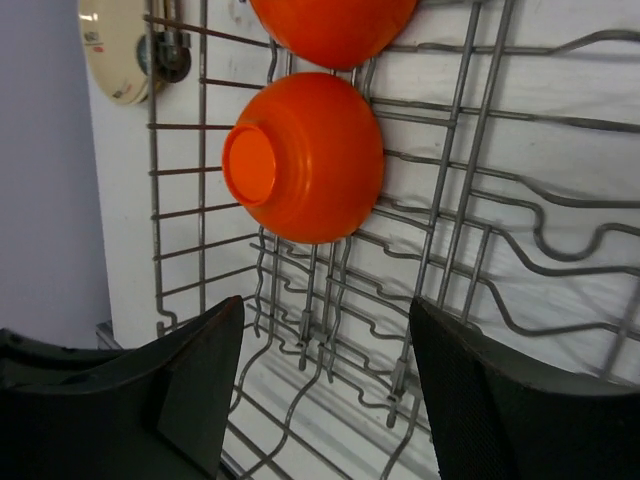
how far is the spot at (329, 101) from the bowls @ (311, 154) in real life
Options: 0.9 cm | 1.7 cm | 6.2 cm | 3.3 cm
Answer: 3.3 cm
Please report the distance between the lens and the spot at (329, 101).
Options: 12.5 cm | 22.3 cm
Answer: 22.3 cm
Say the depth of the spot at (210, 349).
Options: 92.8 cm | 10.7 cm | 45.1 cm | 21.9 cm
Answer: 10.7 cm
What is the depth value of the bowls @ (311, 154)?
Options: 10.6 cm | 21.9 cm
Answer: 21.9 cm
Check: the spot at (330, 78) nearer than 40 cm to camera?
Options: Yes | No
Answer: Yes
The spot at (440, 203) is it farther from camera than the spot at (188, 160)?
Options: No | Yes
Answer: No
